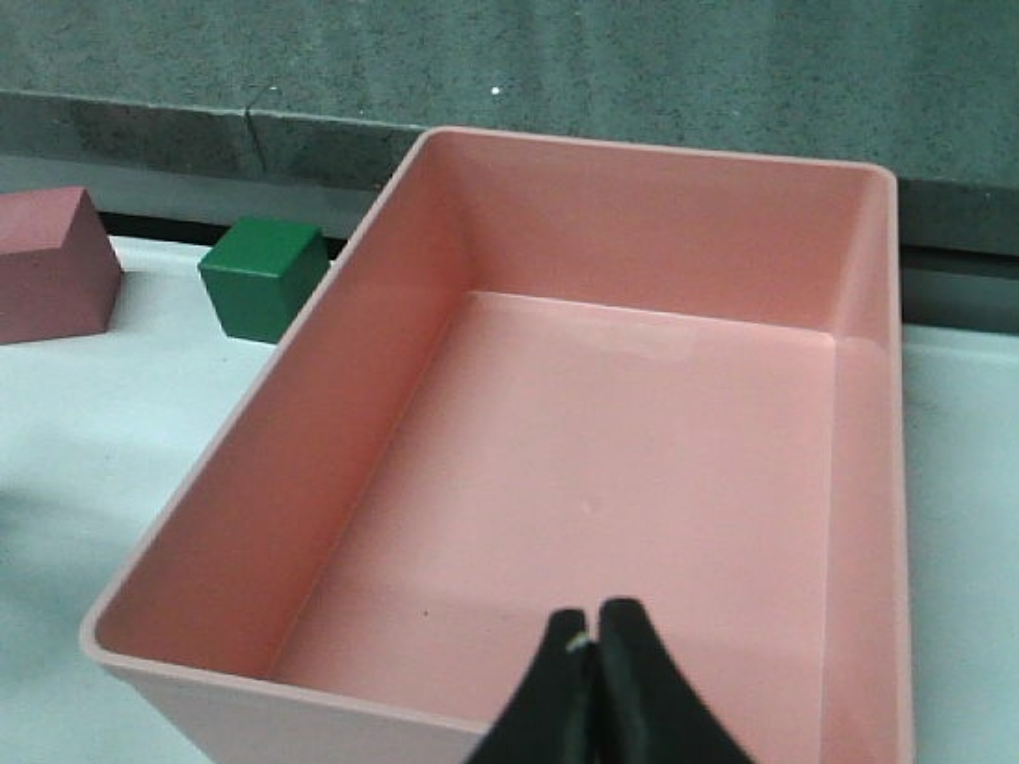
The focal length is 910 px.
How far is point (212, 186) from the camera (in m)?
0.56
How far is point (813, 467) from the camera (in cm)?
44.6
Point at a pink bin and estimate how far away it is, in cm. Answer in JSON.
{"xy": [588, 372], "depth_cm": 49.4}
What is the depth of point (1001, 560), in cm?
41.3
